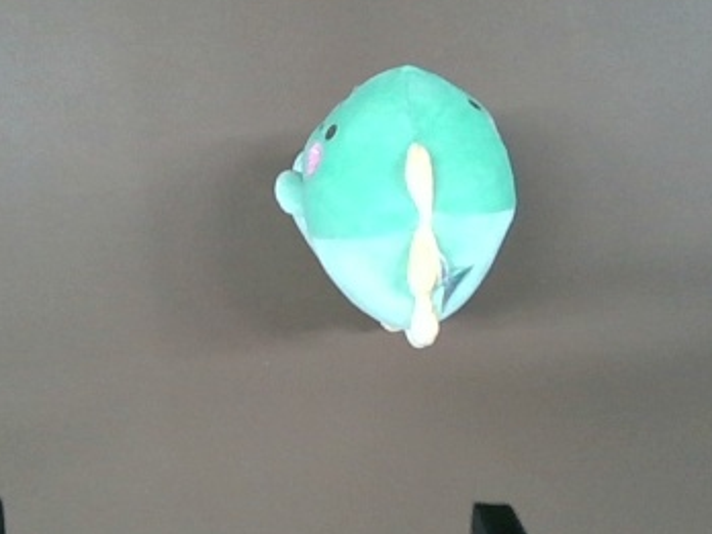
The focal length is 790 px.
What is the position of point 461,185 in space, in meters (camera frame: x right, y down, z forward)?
(0.046, -0.037, 0.357)

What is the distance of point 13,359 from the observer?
1.768 feet

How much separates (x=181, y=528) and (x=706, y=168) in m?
0.44

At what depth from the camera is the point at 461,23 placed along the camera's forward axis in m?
0.52

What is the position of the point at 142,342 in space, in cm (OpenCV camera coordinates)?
(-14.8, 5.2, 54.1)

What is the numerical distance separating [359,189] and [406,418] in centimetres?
24.3

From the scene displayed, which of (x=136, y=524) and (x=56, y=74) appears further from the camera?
(x=136, y=524)

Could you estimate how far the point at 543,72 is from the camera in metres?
0.53

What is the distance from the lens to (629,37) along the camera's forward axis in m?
0.52

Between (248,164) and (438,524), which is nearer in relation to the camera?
(248,164)

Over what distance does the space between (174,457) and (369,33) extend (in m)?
0.32

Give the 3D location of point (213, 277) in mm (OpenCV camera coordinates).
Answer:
(-97, 7, 536)

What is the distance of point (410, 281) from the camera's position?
1.185 ft

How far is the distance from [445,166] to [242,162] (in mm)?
207

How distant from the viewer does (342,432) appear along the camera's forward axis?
0.56 metres

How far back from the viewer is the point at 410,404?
556 millimetres

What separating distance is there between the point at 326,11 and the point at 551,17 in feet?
0.48

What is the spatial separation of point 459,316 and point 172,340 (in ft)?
0.65

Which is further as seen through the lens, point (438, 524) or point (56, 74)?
point (438, 524)

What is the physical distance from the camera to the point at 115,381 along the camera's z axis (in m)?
0.54

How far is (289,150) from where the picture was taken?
52.5 cm
